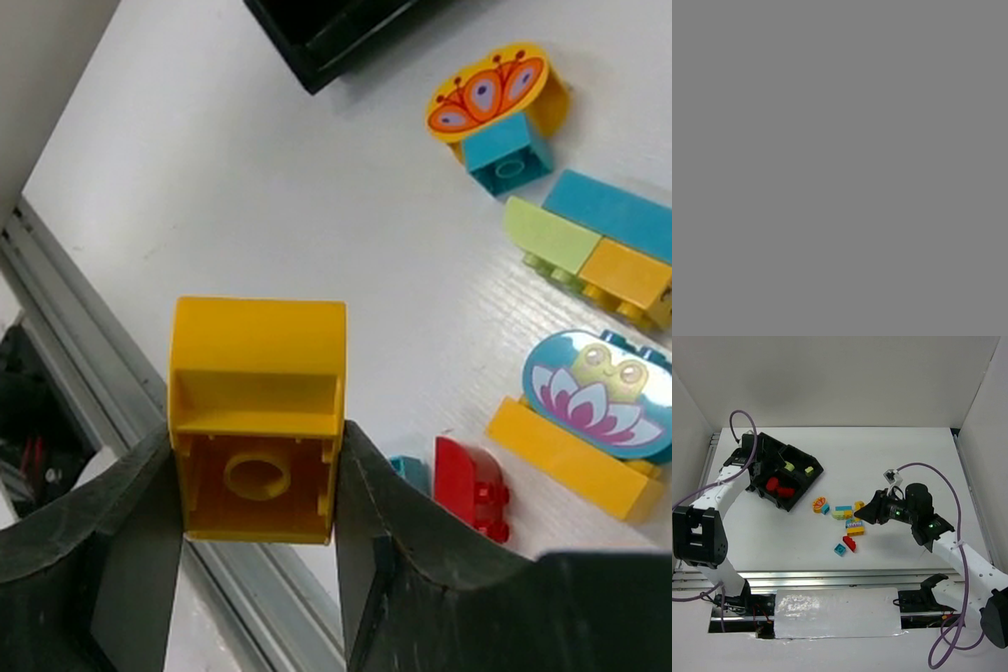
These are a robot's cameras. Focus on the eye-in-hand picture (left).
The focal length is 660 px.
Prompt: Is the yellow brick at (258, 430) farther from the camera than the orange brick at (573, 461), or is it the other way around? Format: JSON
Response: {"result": "orange brick"}

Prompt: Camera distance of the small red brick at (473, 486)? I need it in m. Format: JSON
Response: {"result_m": 0.279}

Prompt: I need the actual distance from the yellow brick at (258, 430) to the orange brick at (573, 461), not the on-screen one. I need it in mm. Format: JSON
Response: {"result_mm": 176}

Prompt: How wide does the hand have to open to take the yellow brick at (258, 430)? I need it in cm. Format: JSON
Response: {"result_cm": 3.4}

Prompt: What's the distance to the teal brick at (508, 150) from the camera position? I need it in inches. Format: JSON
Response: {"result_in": 11.9}

